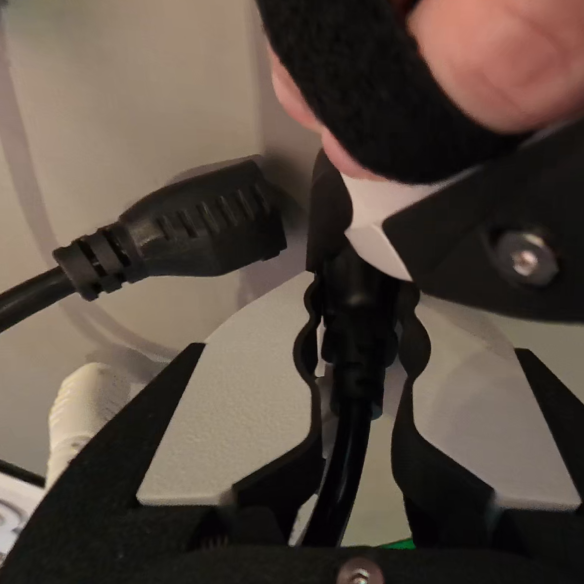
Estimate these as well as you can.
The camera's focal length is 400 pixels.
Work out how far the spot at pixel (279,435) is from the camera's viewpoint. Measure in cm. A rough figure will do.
7

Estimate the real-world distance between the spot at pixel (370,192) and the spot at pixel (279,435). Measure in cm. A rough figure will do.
5

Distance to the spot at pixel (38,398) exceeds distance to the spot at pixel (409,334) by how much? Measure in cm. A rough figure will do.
16

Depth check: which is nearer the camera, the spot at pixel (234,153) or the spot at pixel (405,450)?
spot at pixel (405,450)

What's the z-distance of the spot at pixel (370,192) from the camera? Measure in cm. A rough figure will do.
8

